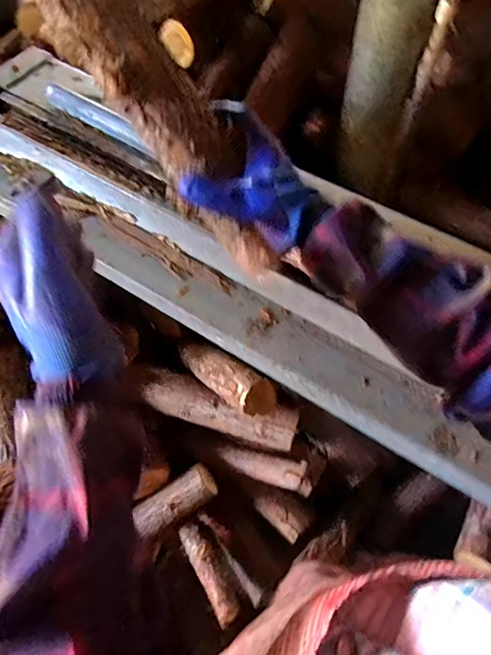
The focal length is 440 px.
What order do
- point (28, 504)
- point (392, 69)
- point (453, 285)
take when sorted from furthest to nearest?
point (392, 69) → point (453, 285) → point (28, 504)

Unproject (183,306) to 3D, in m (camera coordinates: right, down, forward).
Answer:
(-0.090, -0.030, 0.642)

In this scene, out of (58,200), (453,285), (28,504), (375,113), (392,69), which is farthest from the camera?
(375,113)

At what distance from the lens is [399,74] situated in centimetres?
108.8

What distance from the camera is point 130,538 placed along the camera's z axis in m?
1.12

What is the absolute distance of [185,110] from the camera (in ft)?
1.25

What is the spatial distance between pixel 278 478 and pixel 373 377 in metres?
0.61

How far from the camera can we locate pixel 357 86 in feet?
3.82

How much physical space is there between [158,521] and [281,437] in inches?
14.50

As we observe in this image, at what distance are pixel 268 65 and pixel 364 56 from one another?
1.221ft

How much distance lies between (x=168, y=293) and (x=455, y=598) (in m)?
0.52

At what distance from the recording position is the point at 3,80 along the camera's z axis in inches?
35.15

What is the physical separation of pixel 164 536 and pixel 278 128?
1289mm

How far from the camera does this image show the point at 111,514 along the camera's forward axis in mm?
1108

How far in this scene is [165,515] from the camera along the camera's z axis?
110.2 centimetres

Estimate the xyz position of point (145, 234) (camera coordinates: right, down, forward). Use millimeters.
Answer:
(-157, -146, 700)

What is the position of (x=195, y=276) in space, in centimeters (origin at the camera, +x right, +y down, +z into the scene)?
(-7.5, -7.7, 66.4)

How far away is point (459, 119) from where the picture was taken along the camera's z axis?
4.492 feet

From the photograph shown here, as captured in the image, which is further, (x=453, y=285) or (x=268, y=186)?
(x=268, y=186)

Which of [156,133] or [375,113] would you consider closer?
[156,133]

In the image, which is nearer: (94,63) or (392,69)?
(94,63)

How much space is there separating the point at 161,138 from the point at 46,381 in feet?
0.76

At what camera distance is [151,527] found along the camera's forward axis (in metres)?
1.10
